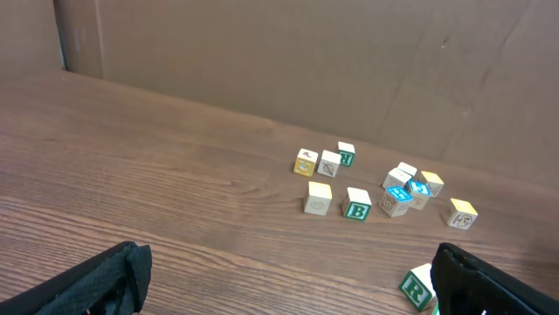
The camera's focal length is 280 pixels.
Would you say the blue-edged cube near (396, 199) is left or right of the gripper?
Right

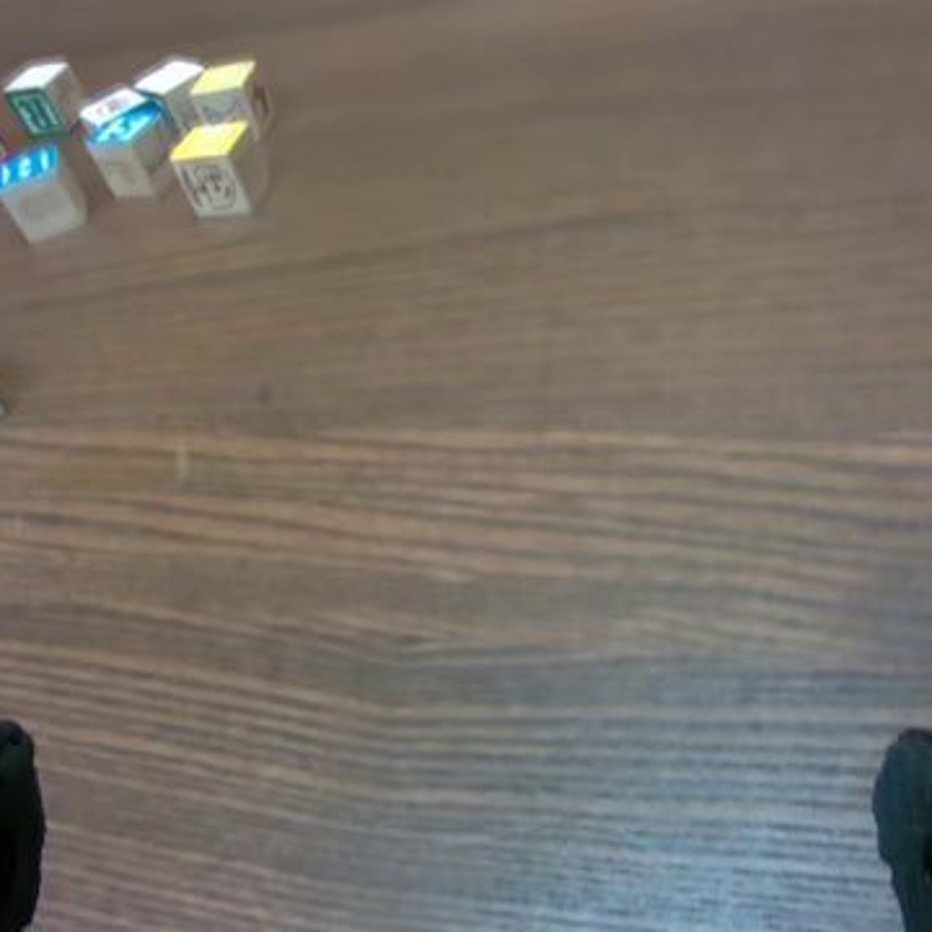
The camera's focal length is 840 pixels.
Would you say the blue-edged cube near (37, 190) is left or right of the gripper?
Left

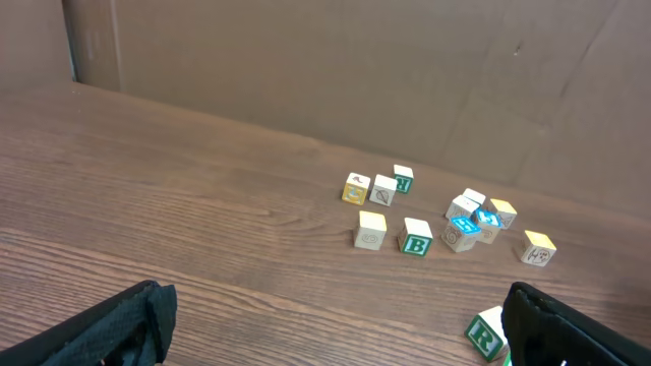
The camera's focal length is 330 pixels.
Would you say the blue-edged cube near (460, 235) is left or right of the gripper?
Right

